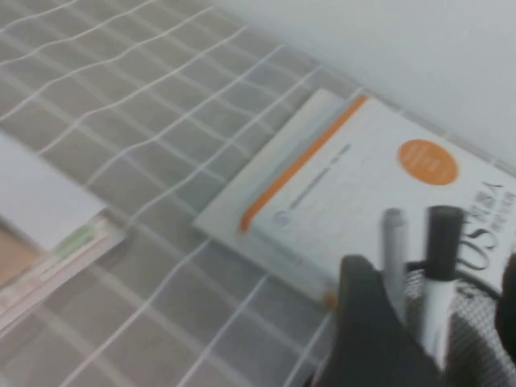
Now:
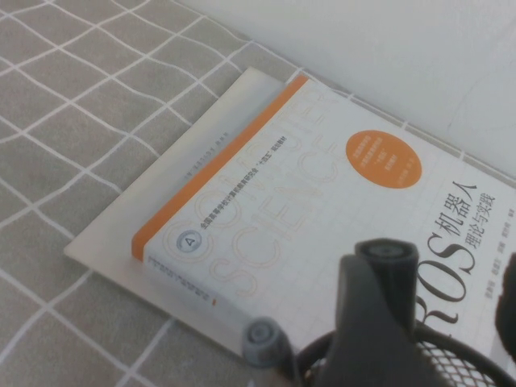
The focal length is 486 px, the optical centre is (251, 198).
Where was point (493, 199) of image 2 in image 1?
[514, 196]
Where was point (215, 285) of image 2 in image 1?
[300, 249]
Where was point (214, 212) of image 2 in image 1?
[297, 198]
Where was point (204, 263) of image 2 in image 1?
[292, 234]
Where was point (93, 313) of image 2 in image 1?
[215, 265]
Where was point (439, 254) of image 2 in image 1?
[469, 235]
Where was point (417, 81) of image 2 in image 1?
[458, 99]
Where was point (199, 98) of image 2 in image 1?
[280, 113]
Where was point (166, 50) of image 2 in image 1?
[253, 73]
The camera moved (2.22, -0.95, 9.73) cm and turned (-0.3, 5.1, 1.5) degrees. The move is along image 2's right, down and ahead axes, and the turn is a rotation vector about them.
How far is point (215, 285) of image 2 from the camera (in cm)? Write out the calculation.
Match in image 1: (300, 249)
Lens distortion: small
Without the rotation = (300, 249) rotated by (0.3, -5.1, -1.5) degrees = (258, 245)
Parallax in x = 258 - 215 = 43 px
Pixels from centre = 258 - 251 = 7 px
Depth = (focal length · move right - pixels from centre · move ahead) / parallax = (486 · 2.22 - 7 · 9.73) / 43 = (1078.92 - 68.11) / 43 = 1010.81 / 43 = 23.5 cm
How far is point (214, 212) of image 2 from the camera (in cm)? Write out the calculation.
Match in image 1: (297, 198)
Lens distortion: small
Without the rotation = (297, 198) rotated by (0.3, -5.1, -1.5) degrees = (254, 195)
Parallax in x = 254 - 214 = 40 px
Pixels from centre = 254 - 251 = 3 px
Depth = (focal length · move right - pixels from centre · move ahead) / parallax = (486 · 2.22 - 3 · 9.73) / 40 = (1078.92 - 29.19) / 40 = 1049.73 / 40 = 26.2 cm
